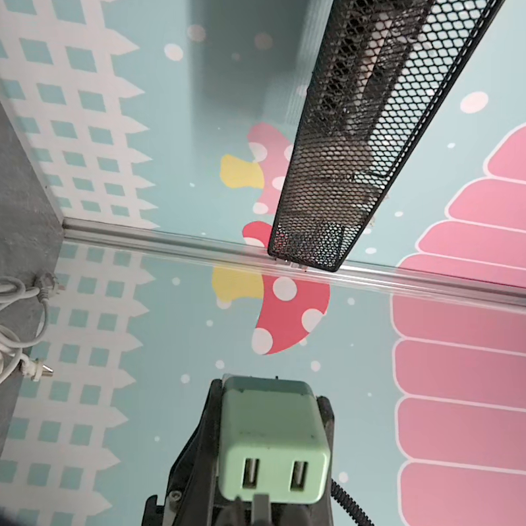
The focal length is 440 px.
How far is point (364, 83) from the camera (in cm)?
28.8
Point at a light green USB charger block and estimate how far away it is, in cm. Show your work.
Position in the image: (274, 445)
Endpoints: (220, 436), (327, 444)
Size in the image = √((327 − 220)² + (444 − 436)²) = 107 px
True size ≈ 4.0 cm
Distance from the camera = focal length × true size ÷ size in the image = 440 × 4.0 ÷ 107 = 16.4 cm
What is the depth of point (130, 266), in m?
0.835
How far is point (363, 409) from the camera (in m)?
0.786
